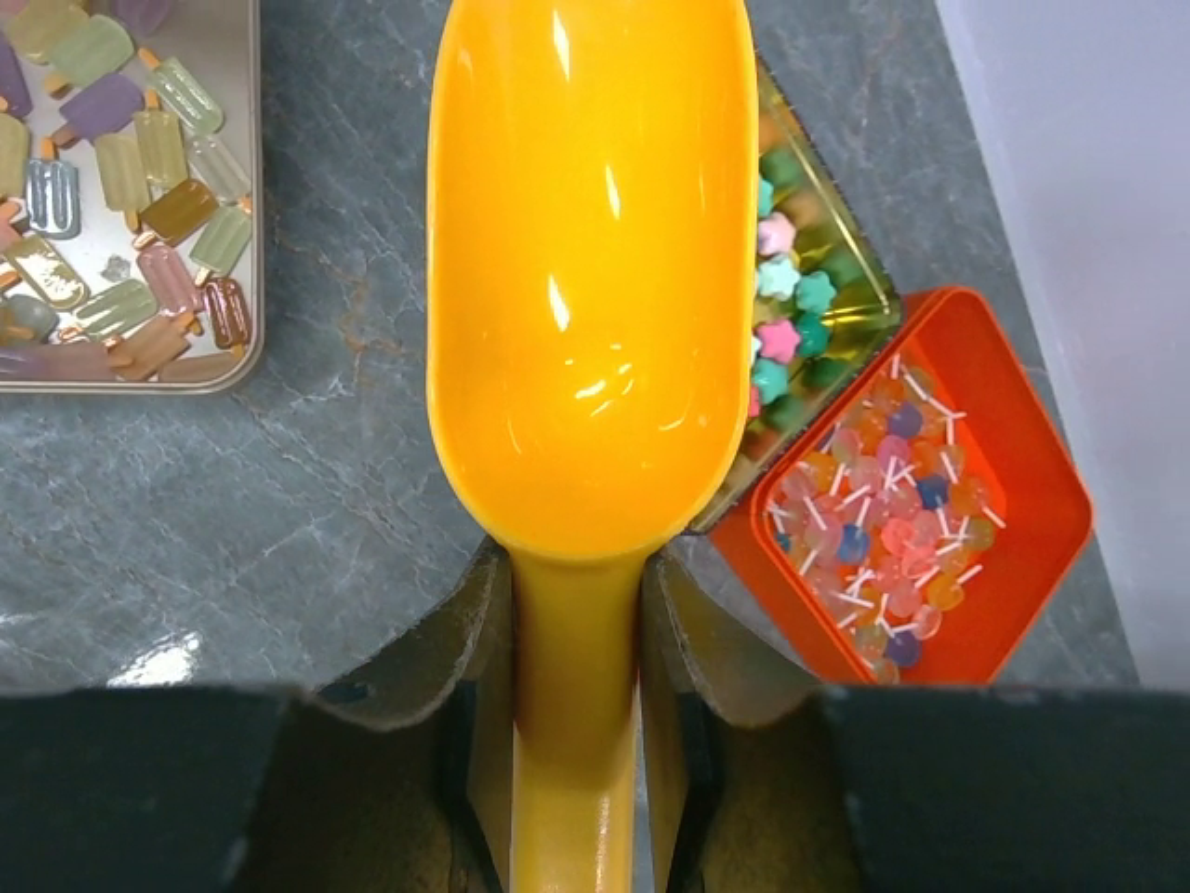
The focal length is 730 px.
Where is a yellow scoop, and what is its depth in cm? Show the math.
Pixel: (592, 121)
Opposite edges: (436, 446), (735, 446)
Apparent span = 735 − 436 = 299 px
Real span ≈ 5.4 cm
Distance = focal length × real span ÷ apparent span = 730 × 5.4 ÷ 299 = 13.2 cm
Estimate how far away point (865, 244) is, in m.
0.358
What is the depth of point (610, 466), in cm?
13.2
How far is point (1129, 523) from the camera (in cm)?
51.0
